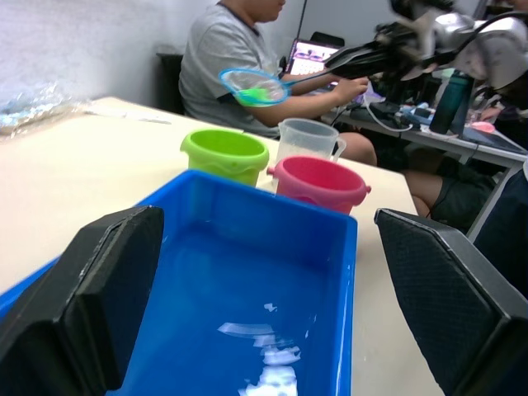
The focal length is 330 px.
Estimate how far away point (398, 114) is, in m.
1.220
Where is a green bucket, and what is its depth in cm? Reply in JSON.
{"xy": [233, 157], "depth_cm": 39.2}
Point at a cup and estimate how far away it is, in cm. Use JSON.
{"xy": [303, 136], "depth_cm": 51.1}
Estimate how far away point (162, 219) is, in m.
0.098
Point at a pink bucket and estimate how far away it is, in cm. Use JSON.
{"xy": [323, 176], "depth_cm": 45.5}
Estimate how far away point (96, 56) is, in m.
0.788
